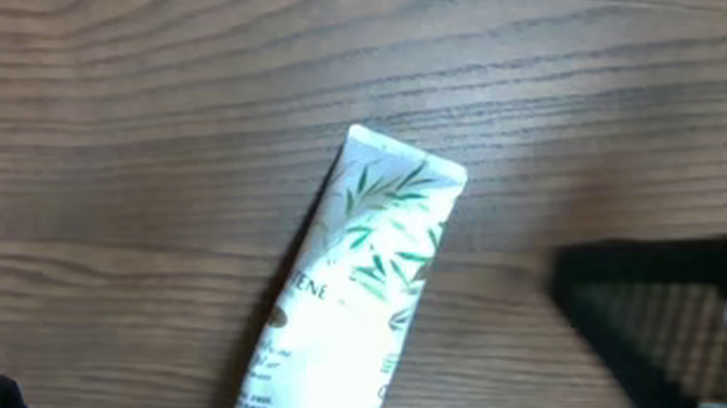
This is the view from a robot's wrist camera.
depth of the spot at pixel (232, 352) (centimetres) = 34
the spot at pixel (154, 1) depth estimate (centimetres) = 33
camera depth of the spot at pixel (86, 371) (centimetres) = 33
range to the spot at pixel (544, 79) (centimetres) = 35
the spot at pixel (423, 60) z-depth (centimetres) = 34
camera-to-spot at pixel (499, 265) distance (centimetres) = 35
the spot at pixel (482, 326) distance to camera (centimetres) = 35
